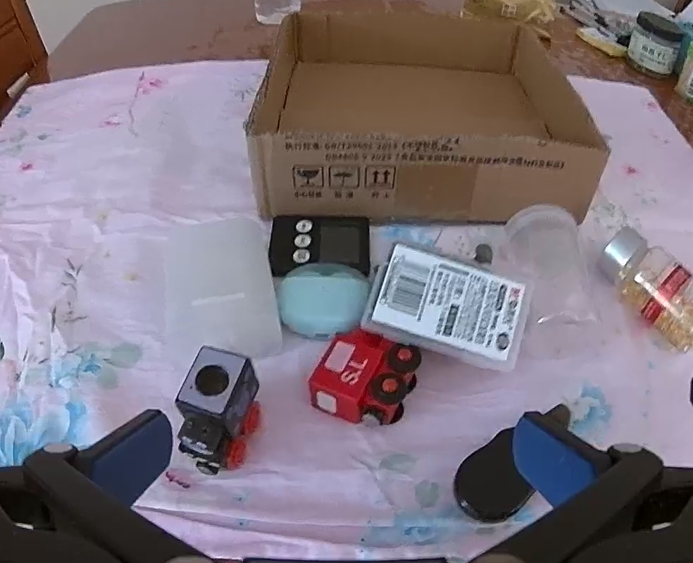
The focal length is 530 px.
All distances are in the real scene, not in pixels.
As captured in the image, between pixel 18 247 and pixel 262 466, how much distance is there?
263 millimetres

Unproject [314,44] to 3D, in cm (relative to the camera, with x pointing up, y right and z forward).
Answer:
(24.9, -3.3, 51.0)

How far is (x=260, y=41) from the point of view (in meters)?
0.593

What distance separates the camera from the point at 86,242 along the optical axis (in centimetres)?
35.9

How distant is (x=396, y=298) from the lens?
0.283 meters

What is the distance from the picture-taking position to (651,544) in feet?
0.188

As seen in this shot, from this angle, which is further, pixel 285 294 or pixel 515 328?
pixel 285 294

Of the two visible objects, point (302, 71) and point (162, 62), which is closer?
point (302, 71)

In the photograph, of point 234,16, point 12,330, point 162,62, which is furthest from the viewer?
point 234,16

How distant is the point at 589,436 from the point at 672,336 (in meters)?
0.100

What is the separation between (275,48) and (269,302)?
0.836 feet

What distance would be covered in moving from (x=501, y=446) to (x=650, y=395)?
118mm

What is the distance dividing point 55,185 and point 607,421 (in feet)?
1.518

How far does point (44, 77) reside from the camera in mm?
557

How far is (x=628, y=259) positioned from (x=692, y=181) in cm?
21.7

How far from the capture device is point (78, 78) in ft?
1.739

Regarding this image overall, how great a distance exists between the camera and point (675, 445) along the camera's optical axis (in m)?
0.267

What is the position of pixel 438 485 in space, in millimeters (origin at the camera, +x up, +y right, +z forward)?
(-107, 48, 258)

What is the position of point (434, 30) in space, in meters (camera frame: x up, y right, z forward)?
(0.262, 0.092, 0.499)

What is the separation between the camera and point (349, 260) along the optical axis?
1.152 ft

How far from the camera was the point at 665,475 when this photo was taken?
0.274 ft

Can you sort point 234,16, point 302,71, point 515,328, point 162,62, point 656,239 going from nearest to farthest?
1. point 515,328
2. point 656,239
3. point 302,71
4. point 162,62
5. point 234,16
